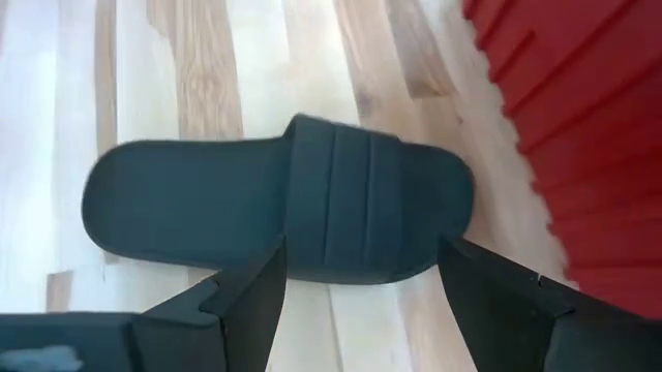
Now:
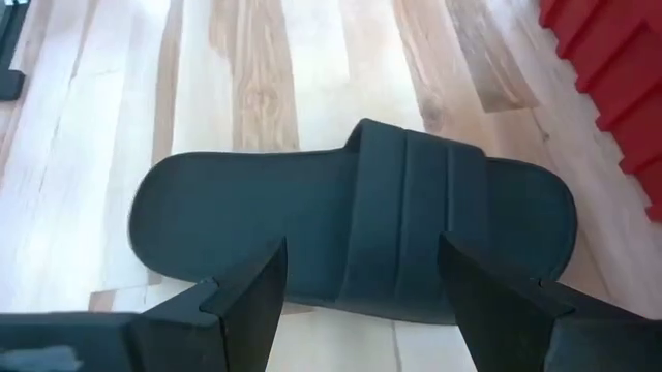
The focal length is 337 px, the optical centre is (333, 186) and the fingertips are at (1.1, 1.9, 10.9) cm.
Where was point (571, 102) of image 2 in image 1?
[483, 90]
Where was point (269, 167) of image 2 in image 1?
[211, 156]
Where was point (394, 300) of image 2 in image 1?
[325, 267]
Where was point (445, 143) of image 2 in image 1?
[368, 134]
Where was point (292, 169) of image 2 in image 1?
[233, 158]
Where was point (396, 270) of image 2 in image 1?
[325, 243]
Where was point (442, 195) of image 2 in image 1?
[362, 181]
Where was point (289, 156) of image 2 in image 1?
[230, 144]
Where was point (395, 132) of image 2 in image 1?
[325, 126]
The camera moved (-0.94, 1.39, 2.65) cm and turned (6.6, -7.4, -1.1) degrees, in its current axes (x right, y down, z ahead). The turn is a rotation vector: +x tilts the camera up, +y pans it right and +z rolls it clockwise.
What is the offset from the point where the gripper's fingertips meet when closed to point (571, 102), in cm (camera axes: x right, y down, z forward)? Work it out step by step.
Match in image 1: (483, 90)
Lens distortion: small
Corrected for the turn = (483, 90) rotated by (-6.6, 7.4, 1.1) degrees = (535, 129)
Shift in x = 535 - 571 = -36 px
Pixels from centre = 535 - 333 = 202 px
Depth = (focal length × move right - pixels from centre × move ahead) / shift = (337 × (-0.94) - 202 × 2.65) / (-36) = (-316.78 - 535.3) / (-36) = -852.08 / (-36) = 23.7 cm
Right of the camera ≈ 17.0 cm
Down from the camera ≈ -6.0 cm
Offset = (right, down, depth) - fingertips = (17.0, -6.0, 23.7) - (1.1, 1.9, 10.9) = (15.9, -7.9, 12.8) cm
Between the fingers? no
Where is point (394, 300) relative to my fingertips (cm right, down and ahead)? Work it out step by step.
Match in image 1: (325, 267)
Lens distortion: small
Corrected for the turn = (325, 267) rotated by (-6.6, 7.4, 1.1) degrees = (367, 310)
Shift in x = 367 - 394 = -27 px
Pixels from centre = 367 - 333 = 34 px
Depth = (focal length × move right - pixels from centre × move ahead) / shift = (337 × (-0.94) - 34 × 2.65) / (-27) = (-316.78 - 90.1) / (-27) = -406.88 / (-27) = 15.1 cm
Right of the camera = (x - centre x) × depth / focal length = (394 - 333) × 15.1 / 337 = 2.7 cm
Down from the camera = (y - centre y) × depth / focal length = (300 - 186) × 15.1 / 337 = 5.1 cm
Offset = (right, down, depth) - fingertips = (2.7, 5.1, 15.1) - (1.1, 1.9, 10.9) = (1.6, 3.2, 4.2) cm
Between the fingers? no
